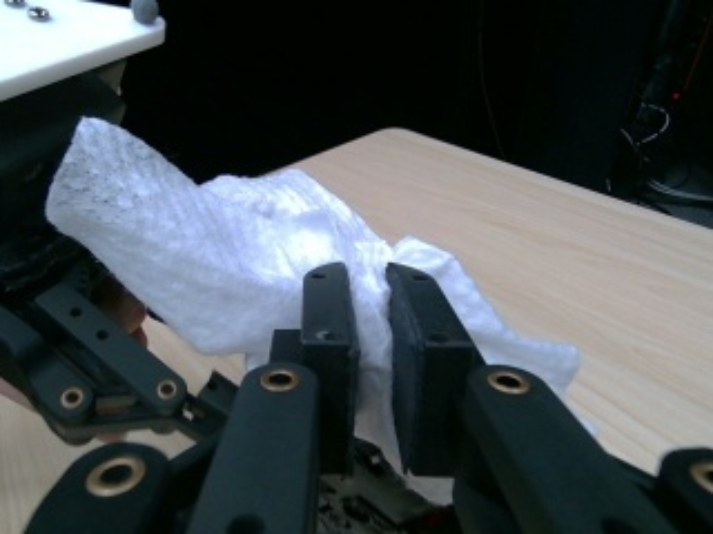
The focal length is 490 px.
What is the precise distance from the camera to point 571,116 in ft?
4.552

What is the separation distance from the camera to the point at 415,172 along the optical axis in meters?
0.529

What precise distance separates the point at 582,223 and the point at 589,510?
0.432 meters

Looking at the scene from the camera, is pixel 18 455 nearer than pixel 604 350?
Yes

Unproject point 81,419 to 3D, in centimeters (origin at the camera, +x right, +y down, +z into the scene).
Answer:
(-6.6, 3.7, 11.1)

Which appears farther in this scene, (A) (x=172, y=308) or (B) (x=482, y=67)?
(B) (x=482, y=67)

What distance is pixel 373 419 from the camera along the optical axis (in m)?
0.095

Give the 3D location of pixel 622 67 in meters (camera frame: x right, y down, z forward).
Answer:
(0.668, -0.503, 1.276)

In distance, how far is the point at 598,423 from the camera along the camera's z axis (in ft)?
0.906

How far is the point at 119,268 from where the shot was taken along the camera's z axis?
89mm

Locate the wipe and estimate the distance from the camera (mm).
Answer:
(223, 256), 92 mm

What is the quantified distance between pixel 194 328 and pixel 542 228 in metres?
0.391

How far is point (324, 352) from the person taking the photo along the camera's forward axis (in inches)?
2.85

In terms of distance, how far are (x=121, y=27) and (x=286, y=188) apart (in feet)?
0.189

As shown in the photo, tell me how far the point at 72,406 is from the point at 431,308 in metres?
0.088

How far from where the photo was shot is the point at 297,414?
2.36 inches

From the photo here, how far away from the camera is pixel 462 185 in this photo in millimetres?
500

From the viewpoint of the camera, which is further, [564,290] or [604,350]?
[564,290]
